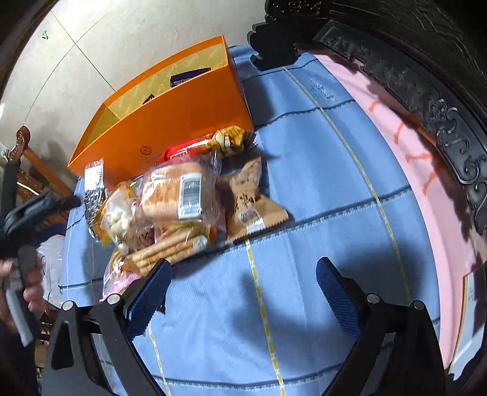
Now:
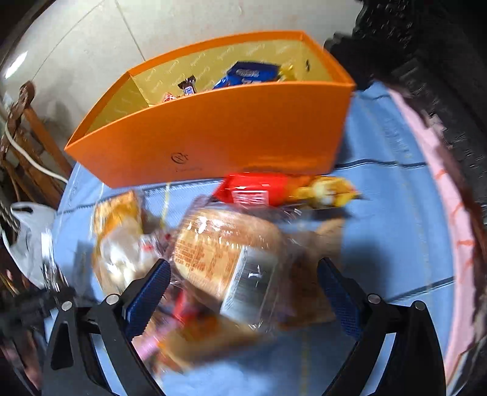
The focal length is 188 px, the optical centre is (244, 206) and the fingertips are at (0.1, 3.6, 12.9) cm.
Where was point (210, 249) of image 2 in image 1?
[163, 187]
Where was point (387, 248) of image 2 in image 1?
[310, 175]
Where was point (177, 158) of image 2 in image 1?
[144, 151]
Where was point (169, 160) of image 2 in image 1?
[139, 153]
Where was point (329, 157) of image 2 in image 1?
[246, 117]
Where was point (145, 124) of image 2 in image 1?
[118, 133]
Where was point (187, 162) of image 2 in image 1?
[151, 152]
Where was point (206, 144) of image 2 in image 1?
[158, 134]
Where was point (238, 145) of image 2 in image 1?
[177, 128]
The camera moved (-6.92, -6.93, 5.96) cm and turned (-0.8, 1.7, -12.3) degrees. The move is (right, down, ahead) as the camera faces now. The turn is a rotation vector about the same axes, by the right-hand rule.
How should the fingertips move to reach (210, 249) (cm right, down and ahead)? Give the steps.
Same point in image 1: (163, 187)
Lens distortion: too large to triangulate
Depth ≈ 11.1 cm
Right of the camera = (x - centre x) × depth / focal length = (210 - 244) × 11.1 / 188 = -2.0 cm
Down from the camera = (y - centre y) × depth / focal length = (249 - 206) × 11.1 / 188 = 2.5 cm
Offset = (right, down, depth) - fingertips = (-2.0, 2.5, 11.1) - (0.1, 3.6, 12.9) = (-2.1, -1.1, -1.8) cm
Would the fingertips close on that exact spot? maybe
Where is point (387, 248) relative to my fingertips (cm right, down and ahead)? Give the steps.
Same point in image 1: (310, 175)
Lens distortion: too large to triangulate
Depth ≈ 15.2 cm
Right of the camera ≈ 15.0 cm
Down from the camera ≈ 4.3 cm
Offset = (right, down, depth) - fingertips = (15.0, 4.3, 15.2) - (0.1, 3.6, 12.9) = (14.9, 0.7, 2.3) cm
Would the fingertips close on that exact spot? no
